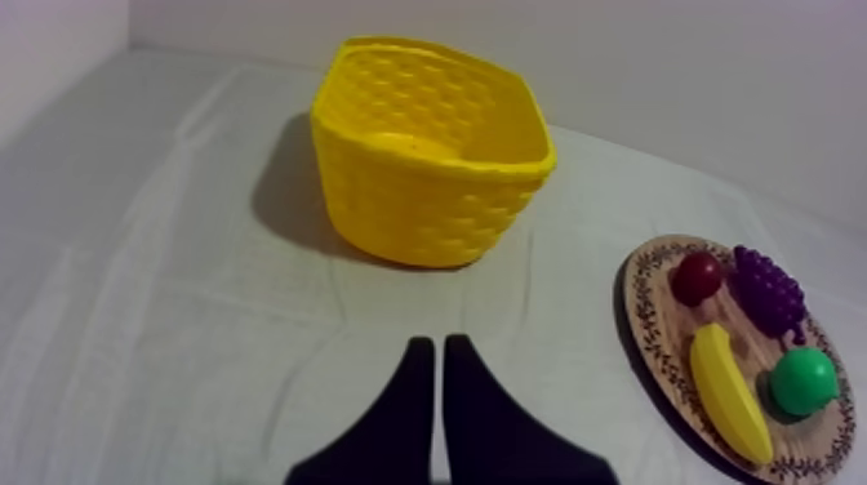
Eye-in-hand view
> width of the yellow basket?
roughly 6.7 inches
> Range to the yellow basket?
roughly 13.5 inches
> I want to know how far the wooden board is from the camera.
roughly 13.7 inches
